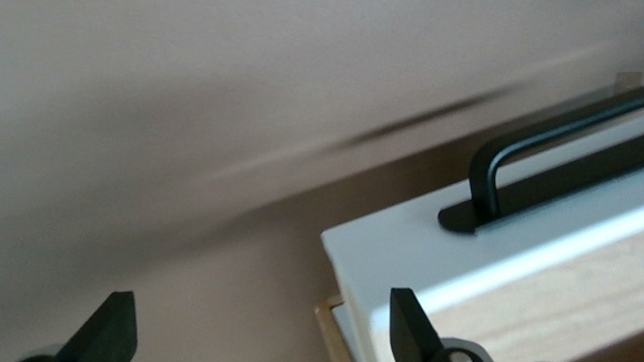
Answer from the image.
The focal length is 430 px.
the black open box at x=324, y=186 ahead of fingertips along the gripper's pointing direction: No black open box in this image.
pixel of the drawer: x=433, y=247
